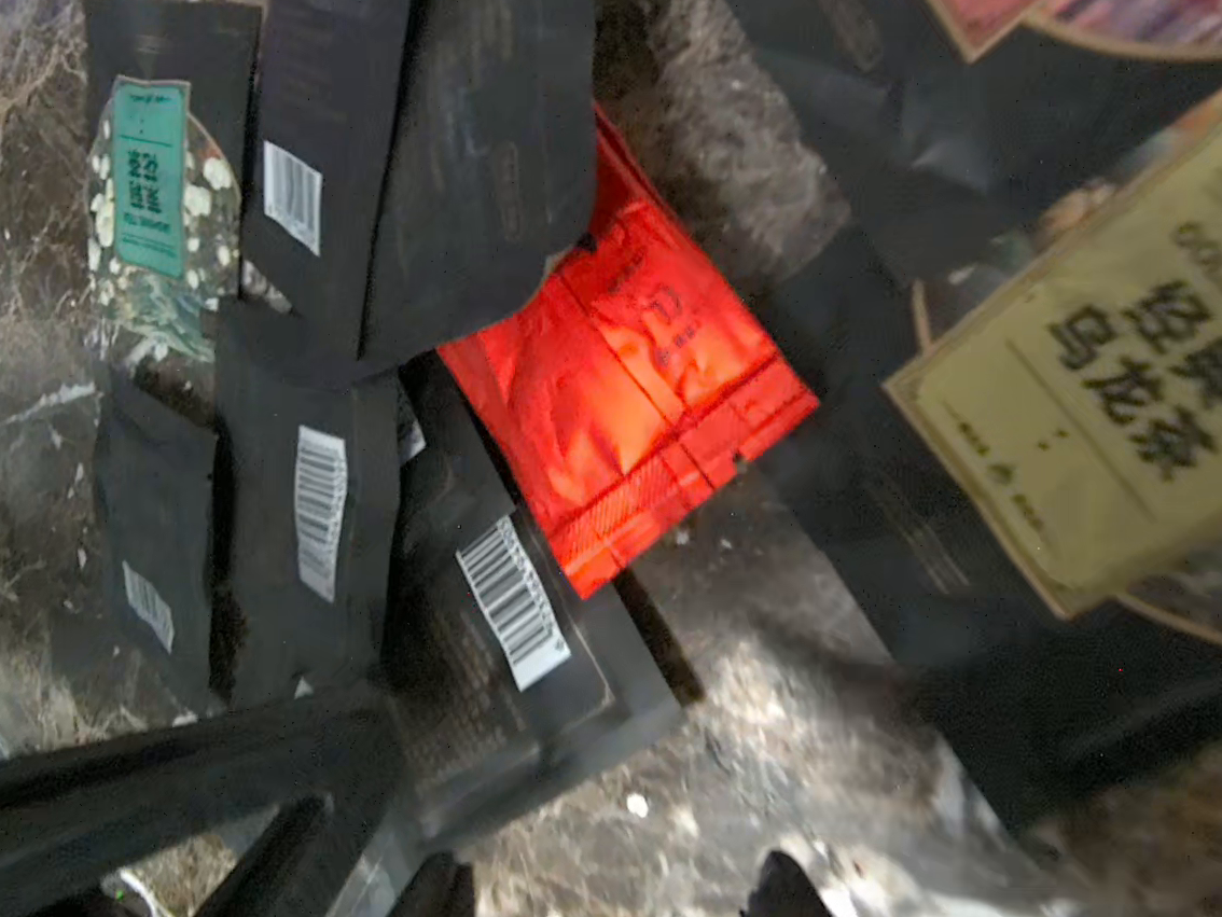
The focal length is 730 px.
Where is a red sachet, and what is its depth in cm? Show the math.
Pixel: (633, 386)
Edge pixels: (489, 430), (711, 265)
Apparent size = √((711 − 489)² + (430 − 265)²) = 277 px
True size ≈ 4.9 cm
Distance from the camera = focal length × true size ÷ apparent size = 730 × 4.9 ÷ 277 = 12.9 cm
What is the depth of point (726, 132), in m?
0.119
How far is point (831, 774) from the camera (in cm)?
12.3
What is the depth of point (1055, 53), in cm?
9.1
